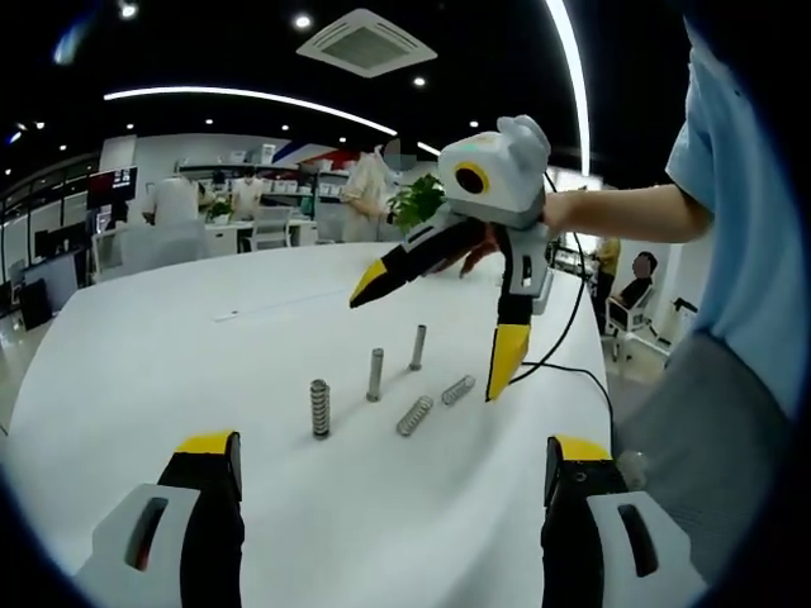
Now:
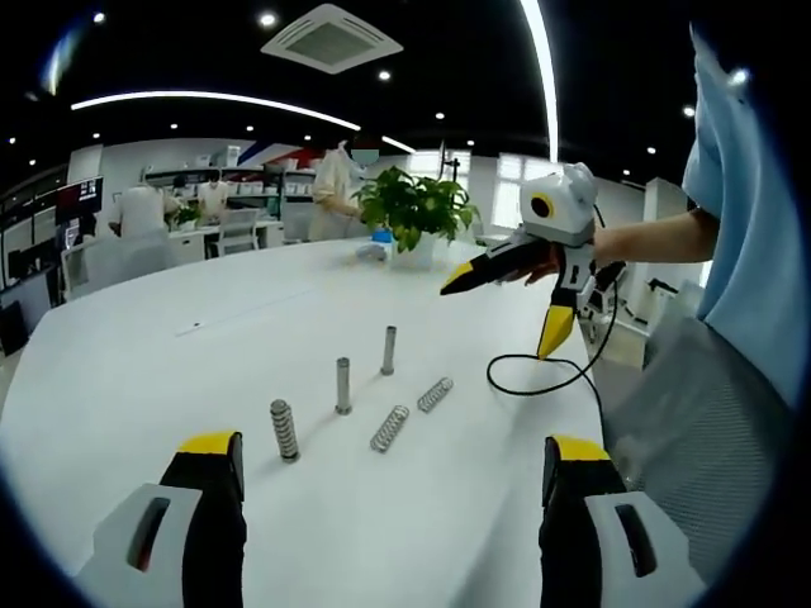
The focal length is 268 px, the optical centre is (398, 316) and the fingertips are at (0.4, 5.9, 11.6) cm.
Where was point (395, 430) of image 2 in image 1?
[419, 418]
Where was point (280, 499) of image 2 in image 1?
[306, 475]
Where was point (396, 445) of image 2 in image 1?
[418, 433]
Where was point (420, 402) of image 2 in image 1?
[443, 395]
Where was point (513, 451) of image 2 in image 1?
[525, 448]
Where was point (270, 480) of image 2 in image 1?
[300, 455]
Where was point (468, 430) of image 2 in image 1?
[485, 424]
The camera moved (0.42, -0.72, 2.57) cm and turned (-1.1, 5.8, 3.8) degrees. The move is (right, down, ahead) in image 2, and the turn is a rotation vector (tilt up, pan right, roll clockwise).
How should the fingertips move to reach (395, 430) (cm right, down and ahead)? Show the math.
Match in image 1: (419, 418)
Lens distortion: small
Corrected for the turn = (419, 418) rotated by (1.1, -5.8, -3.8) degrees = (398, 411)
Shift in y = 411 - 430 = -19 px
Pixels from centre = 411 - 316 = 95 px
Depth = (focal length · move down - pixels from centre · move ahead) / shift = (268 · (-0.72) - 95 · 2.57) / (-19) = (-192.96 - 244.15) / (-19) = -437.11 / (-19) = 23.0 cm
Right of the camera ≈ -0.2 cm
Down from the camera ≈ 10.4 cm
Offset = (right, down, depth) - fingertips = (-0.2, 10.4, 23.0) - (0.4, 5.9, 11.6) = (-0.6, 4.5, 11.4) cm
Between the fingers? no
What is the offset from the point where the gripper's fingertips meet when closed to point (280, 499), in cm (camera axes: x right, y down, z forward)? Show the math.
Match in image 1: (306, 475)
Lens distortion: too large to triangulate
Estimated depth ≈ 14.4 cm
Right of the camera ≈ -8.4 cm
Down from the camera ≈ 13.0 cm
Offset = (right, down, depth) - fingertips = (-8.4, 13.0, 14.4) - (0.4, 5.9, 11.6) = (-8.8, 7.1, 2.8) cm
Between the fingers? no
